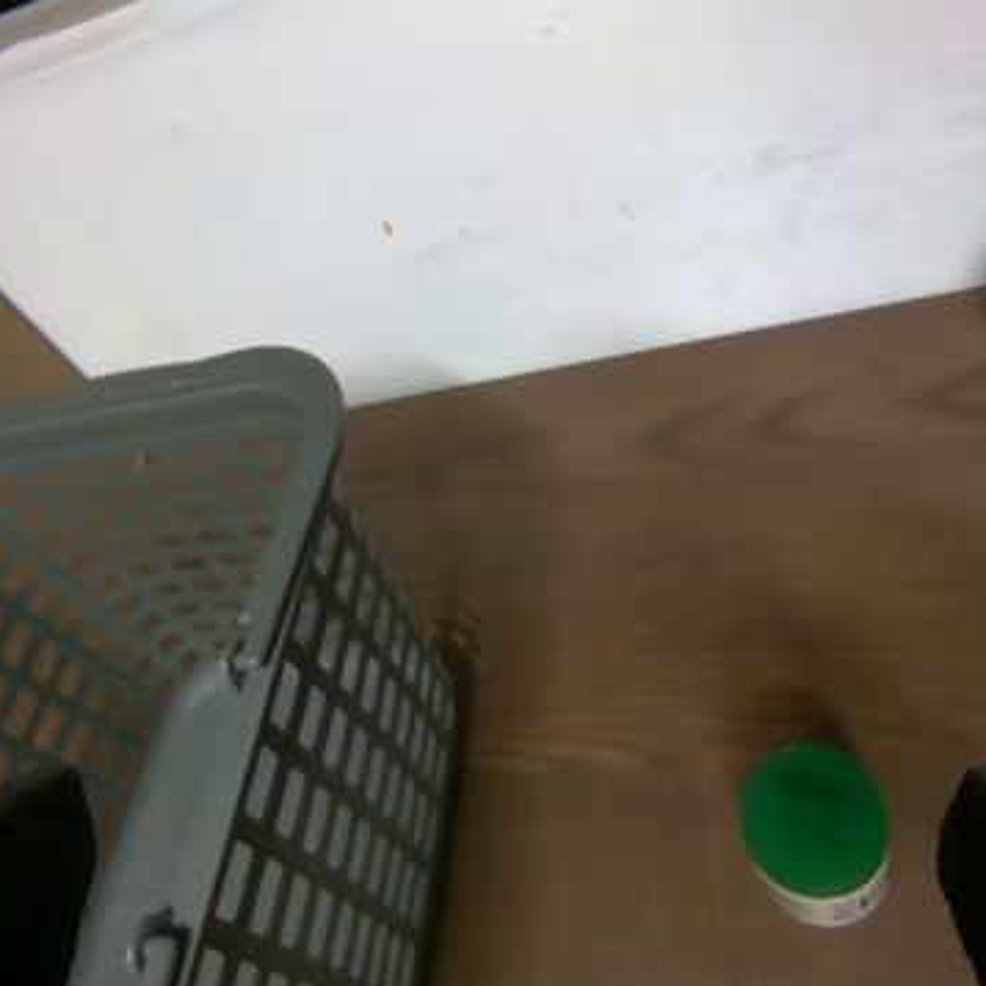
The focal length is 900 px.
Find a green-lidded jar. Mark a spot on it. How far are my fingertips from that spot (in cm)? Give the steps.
Where the fingertips would meet: pixel (500, 816), depth: about 9.5 cm
Green-lidded jar: pixel (813, 805), depth: about 41.5 cm
Forward = object depth - fingertip depth = 41.5 - 9.5 = 32.0 cm
Right of the fingertips: about 14.2 cm
Down from the fingertips: about 10.9 cm
Total distance = sqrt(forward^2 + right^2 + down^2) = sqrt(32.0^2 + 14.2^2 + 10.9^2) = 36.7 cm
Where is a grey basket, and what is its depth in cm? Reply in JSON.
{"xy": [100, 597], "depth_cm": 57.8}
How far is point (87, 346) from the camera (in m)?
0.800
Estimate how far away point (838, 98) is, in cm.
56.1
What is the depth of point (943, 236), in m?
0.630
